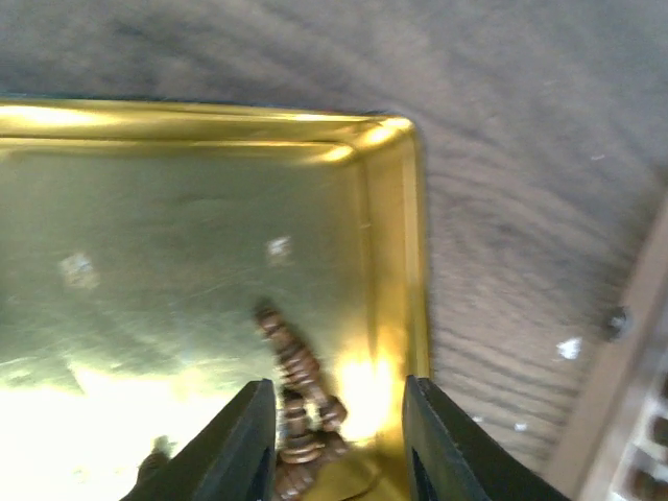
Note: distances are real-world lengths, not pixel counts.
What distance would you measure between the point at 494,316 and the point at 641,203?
0.149 metres

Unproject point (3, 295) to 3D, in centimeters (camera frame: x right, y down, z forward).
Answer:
(-11.9, 1.5, 14.4)

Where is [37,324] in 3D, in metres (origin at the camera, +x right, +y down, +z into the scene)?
(-0.110, 0.026, 0.148)

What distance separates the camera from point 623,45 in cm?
27.1

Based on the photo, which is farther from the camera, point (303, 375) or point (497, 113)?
point (497, 113)

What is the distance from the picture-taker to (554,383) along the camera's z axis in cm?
25.2

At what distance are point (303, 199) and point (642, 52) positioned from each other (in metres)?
0.268

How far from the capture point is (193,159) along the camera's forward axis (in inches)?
6.57

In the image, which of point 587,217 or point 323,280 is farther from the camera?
point 587,217

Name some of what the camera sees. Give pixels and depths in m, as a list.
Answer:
- gold tin (392, 209): 0.169 m

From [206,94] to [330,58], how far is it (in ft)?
0.201

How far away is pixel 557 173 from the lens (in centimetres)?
25.0

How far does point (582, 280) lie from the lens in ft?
0.853

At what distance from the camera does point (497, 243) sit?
23.2 centimetres

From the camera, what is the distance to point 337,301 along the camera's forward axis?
192 mm

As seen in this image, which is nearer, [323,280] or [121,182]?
[121,182]

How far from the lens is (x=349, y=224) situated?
0.193m

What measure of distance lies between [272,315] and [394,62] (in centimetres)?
13.8
